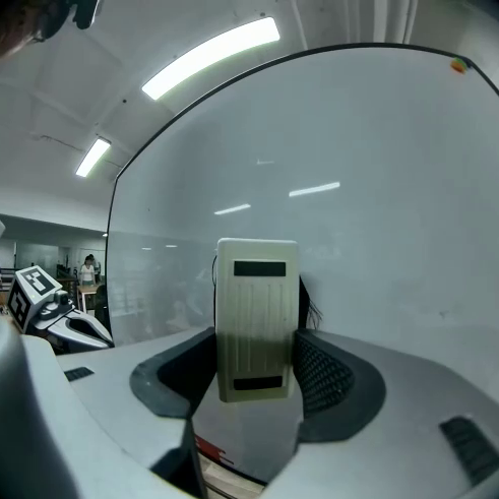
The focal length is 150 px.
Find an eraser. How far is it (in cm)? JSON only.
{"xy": [256, 296], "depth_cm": 9.2}
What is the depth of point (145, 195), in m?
0.338
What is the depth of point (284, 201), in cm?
17.0
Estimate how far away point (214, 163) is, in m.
0.228
